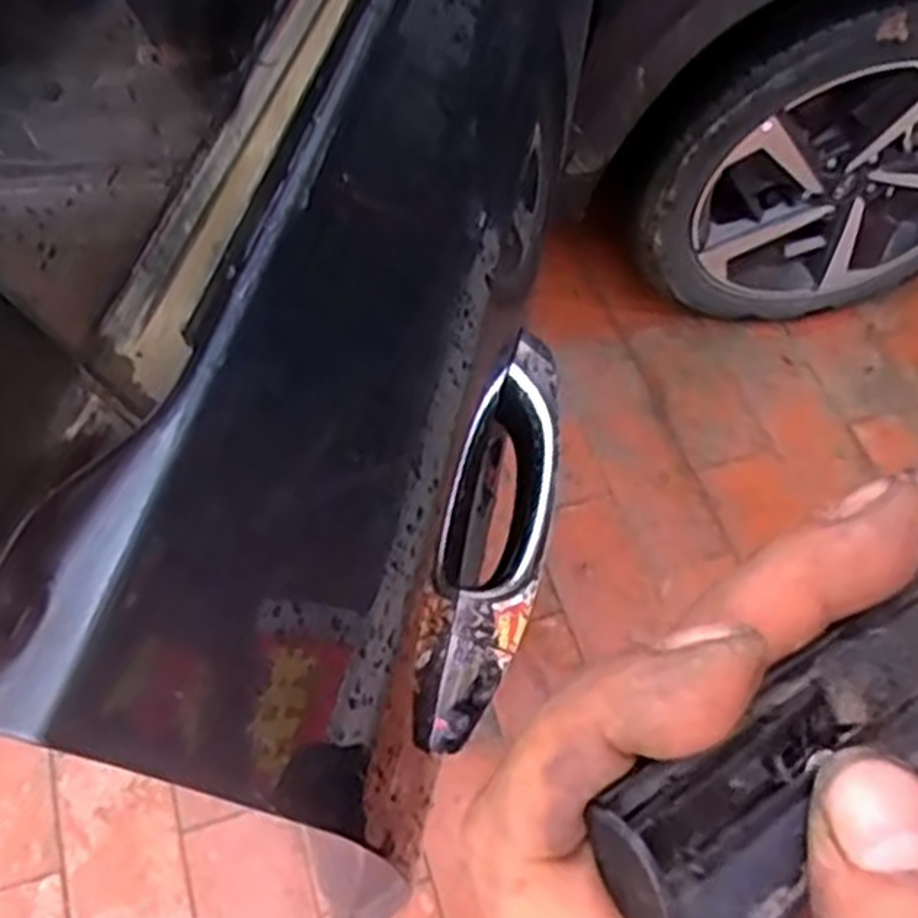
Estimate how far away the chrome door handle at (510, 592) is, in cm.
44.0
